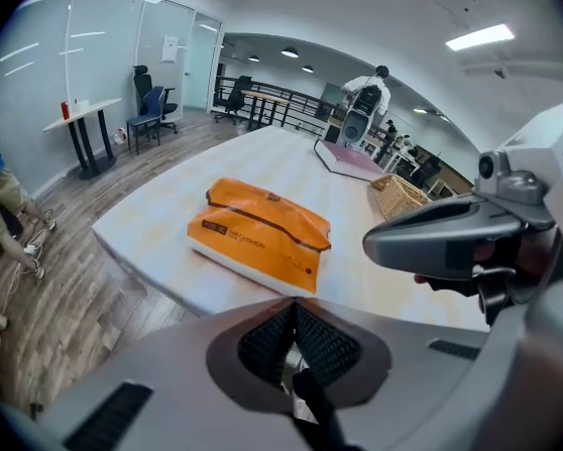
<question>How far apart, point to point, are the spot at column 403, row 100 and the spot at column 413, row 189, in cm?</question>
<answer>642.9</answer>
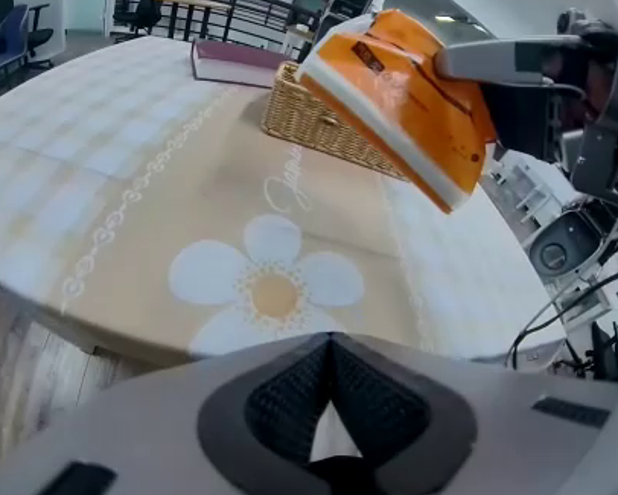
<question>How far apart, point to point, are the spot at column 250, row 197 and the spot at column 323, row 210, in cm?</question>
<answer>8.9</answer>
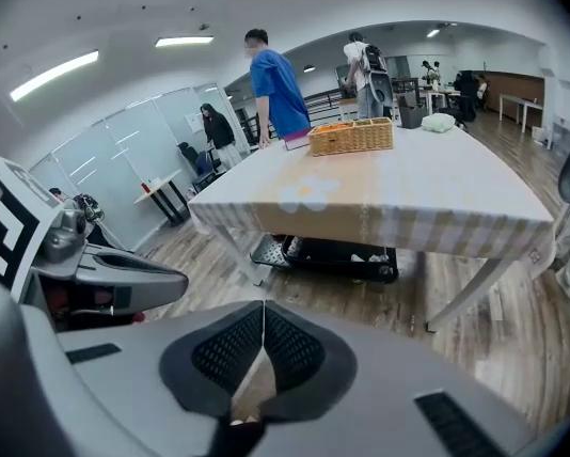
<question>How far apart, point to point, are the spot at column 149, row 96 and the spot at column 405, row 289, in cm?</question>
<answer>486.6</answer>
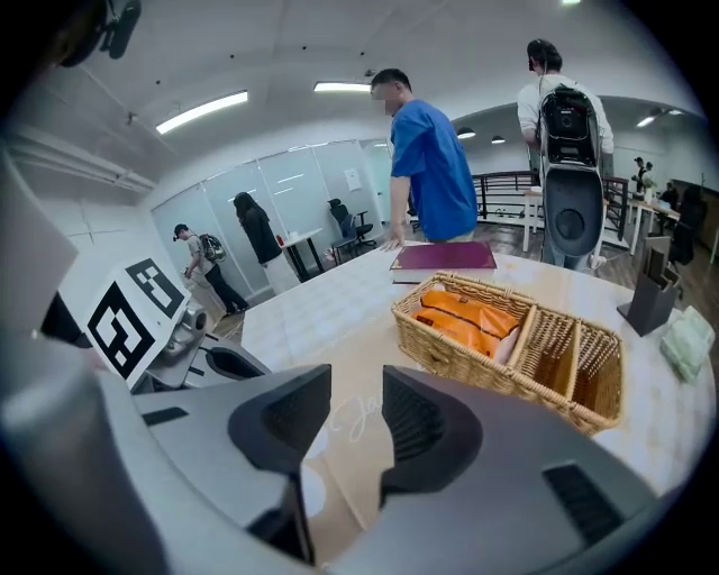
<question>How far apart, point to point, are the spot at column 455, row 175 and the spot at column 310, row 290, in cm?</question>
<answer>83.4</answer>
